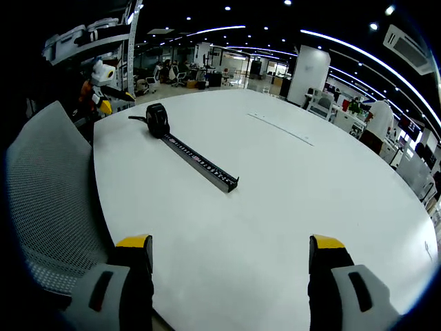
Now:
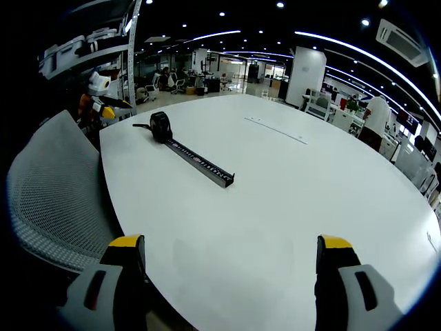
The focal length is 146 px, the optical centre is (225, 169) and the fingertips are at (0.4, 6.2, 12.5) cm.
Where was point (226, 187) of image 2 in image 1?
[229, 191]
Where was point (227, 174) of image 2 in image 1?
[230, 177]
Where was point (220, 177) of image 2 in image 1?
[222, 180]
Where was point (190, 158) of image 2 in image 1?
[188, 156]
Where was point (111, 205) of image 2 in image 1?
[100, 207]
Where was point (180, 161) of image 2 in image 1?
[177, 159]
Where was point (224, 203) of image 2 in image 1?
[225, 210]
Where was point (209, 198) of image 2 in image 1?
[209, 204]
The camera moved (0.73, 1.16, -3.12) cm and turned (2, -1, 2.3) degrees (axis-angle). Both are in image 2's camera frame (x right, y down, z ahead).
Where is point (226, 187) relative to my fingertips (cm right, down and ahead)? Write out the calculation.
Same point in image 1: (229, 191)
Lens distortion: small
Without the rotation = (229, 191) rotated by (-2, 1, -2.3) degrees = (233, 196)
Disparity in y = 196 - 187 = 9 px, too small to triangulate
Depth by eye: about 29.3 cm
Right of the camera = (x - centre x) * depth / focal length = (226 - 225) * 29.3 / 146 = 0.2 cm
Down from the camera = (y - centre y) * depth / focal length = (187 - 169) * 29.3 / 146 = 3.6 cm
From the fingertips = (right, down, depth) - fingertips = (0.2, 3.6, 29.3) - (0.4, 6.2, 12.5) = (-0.2, -2.6, 16.8) cm
Between the fingers? no
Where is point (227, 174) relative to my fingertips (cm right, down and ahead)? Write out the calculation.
Same point in image 1: (230, 177)
Lens distortion: small
Without the rotation = (230, 177) rotated by (-2, 1, -2.3) degrees = (233, 182)
Disparity in y = 182 - 174 = 8 px, too small to triangulate
Depth by eye: about 29.8 cm
Right of the camera: about 0.3 cm
Down from the camera: about 0.9 cm
From the fingertips = (right, down, depth) - fingertips = (0.3, 0.9, 29.8) - (0.4, 6.2, 12.5) = (-0.1, -5.3, 17.3) cm
Between the fingers? no
